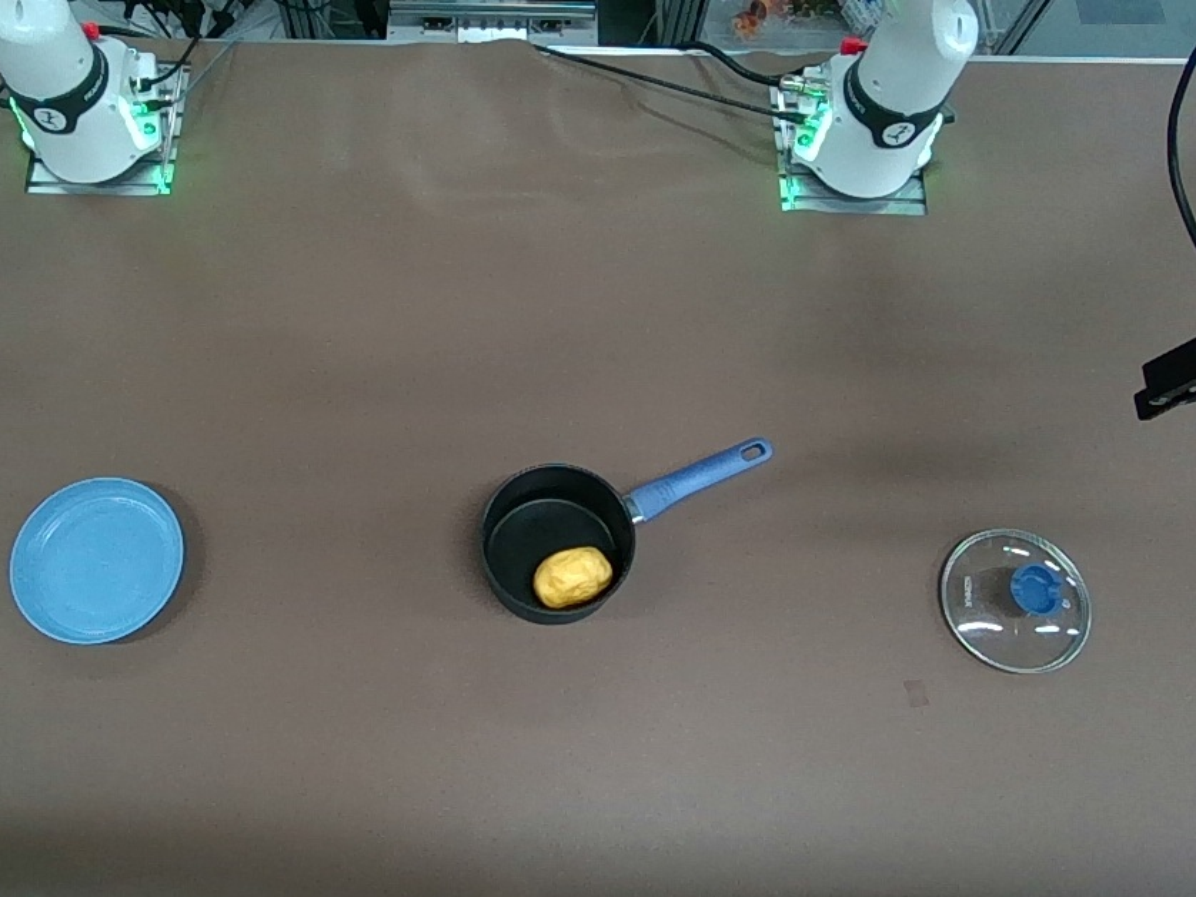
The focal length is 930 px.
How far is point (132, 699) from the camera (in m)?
1.039
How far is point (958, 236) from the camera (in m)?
1.230
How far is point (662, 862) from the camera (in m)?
0.984
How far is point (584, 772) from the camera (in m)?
1.013
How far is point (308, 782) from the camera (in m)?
1.011
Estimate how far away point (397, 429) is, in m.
1.144
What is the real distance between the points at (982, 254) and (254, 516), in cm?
99.9
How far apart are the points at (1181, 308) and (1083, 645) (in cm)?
49.7
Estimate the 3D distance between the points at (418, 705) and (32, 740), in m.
0.427
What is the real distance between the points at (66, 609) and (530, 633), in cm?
53.3
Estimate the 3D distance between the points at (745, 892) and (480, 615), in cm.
40.5
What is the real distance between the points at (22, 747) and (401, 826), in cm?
42.8
